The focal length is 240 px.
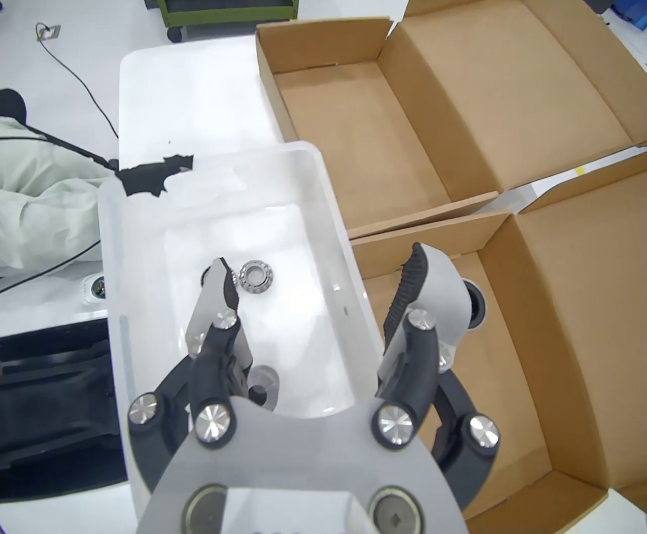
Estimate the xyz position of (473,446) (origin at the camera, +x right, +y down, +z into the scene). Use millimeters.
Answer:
(42, 50, 66)

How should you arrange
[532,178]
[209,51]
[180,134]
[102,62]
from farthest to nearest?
[102,62], [209,51], [180,134], [532,178]

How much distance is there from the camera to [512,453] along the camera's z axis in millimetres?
267

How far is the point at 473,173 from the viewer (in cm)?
29.7

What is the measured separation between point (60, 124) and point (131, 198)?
123.0cm

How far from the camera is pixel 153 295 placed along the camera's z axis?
0.260 m

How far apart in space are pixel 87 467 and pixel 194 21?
1.615 metres

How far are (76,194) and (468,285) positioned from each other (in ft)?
2.242

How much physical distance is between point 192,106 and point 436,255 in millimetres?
394

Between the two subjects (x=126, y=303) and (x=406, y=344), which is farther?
(x=126, y=303)

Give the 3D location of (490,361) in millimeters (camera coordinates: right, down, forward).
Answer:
(200, 114, 290)

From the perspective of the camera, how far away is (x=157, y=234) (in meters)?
0.275

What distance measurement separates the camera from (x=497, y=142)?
28.3 cm

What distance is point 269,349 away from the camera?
0.267 meters

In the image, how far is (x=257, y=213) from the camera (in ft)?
0.984

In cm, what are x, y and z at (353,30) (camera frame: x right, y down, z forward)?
(4.5, -34.6, 32.3)

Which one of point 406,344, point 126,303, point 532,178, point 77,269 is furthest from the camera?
point 77,269

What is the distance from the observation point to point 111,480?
40.8 centimetres

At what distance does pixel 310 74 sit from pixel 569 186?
36.7 cm

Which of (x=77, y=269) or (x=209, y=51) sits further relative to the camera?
(x=77, y=269)

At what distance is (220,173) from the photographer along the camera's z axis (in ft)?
0.722

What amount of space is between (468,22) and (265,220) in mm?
415

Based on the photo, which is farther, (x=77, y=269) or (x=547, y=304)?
(x=77, y=269)
